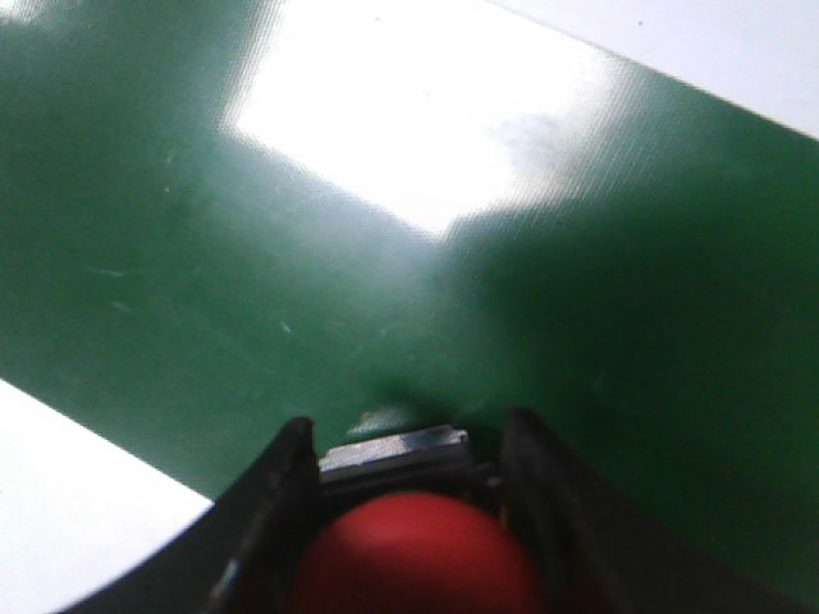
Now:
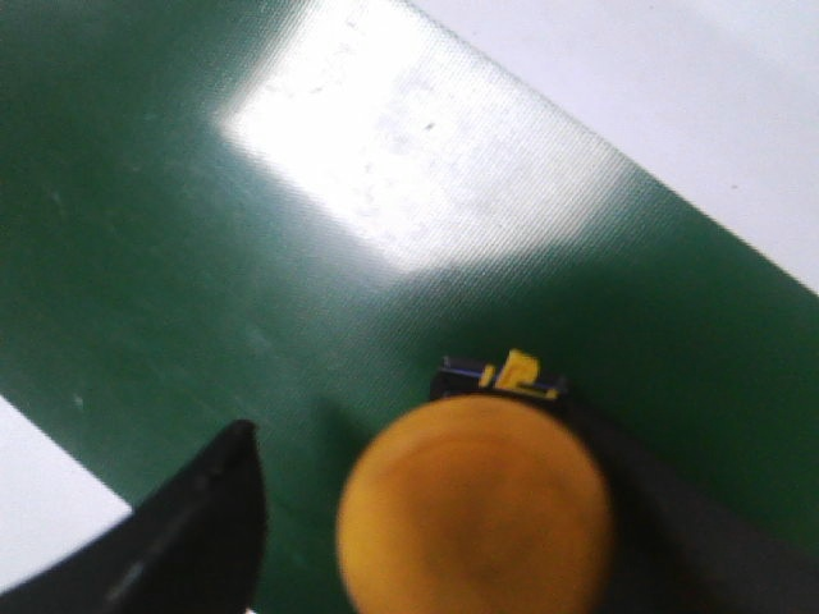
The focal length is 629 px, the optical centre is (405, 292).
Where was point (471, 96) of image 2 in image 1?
out of view
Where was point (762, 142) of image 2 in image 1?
out of view
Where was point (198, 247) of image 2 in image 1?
[104, 182]
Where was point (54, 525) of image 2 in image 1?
[76, 488]
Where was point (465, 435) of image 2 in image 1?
moved
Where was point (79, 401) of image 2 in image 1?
[34, 349]
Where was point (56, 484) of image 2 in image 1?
[70, 450]
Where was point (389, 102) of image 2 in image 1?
out of view
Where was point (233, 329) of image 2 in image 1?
[151, 253]
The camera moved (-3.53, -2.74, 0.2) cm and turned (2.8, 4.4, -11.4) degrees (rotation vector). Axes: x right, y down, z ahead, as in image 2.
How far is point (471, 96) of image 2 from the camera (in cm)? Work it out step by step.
Same point in image 1: out of view, so can't triangulate
Depth by eye ≈ 16.2 cm
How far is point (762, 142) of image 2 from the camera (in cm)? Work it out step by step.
Same point in image 1: out of view, so can't triangulate
Depth by eye ≈ 22.1 cm
